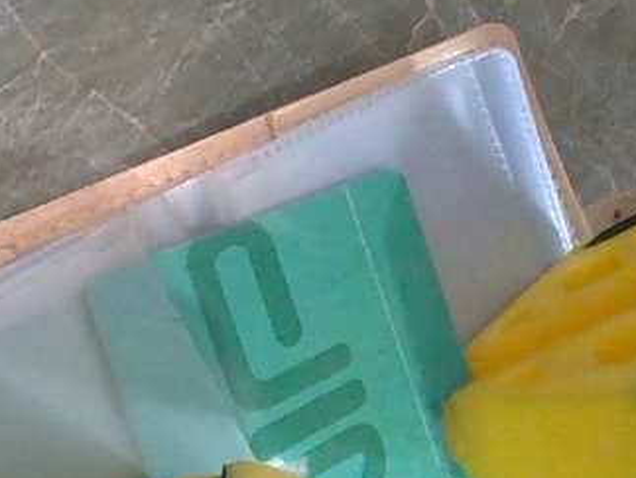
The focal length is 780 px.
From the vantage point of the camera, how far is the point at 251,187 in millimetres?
113

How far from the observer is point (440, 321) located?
0.407 feet

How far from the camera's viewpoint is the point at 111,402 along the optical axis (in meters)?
0.10

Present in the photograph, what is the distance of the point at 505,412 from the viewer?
0.11 metres

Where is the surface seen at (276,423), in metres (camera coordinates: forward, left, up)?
(0.105, 0.006, -0.025)

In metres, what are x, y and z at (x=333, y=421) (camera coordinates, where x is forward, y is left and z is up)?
(0.110, -0.002, -0.026)

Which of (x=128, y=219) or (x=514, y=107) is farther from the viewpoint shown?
(x=514, y=107)

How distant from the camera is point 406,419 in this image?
11.7cm

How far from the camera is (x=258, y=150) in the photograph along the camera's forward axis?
0.384 ft

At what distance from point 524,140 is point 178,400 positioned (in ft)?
0.29

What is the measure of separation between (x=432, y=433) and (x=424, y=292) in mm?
21

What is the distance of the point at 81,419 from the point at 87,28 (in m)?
0.05

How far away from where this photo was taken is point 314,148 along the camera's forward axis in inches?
4.77

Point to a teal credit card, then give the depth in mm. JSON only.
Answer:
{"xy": [296, 339], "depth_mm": 109}

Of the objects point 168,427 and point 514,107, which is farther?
point 514,107

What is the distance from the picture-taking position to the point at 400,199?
12.4cm

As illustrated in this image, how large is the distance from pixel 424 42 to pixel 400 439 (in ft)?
0.24

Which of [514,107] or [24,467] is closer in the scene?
[24,467]
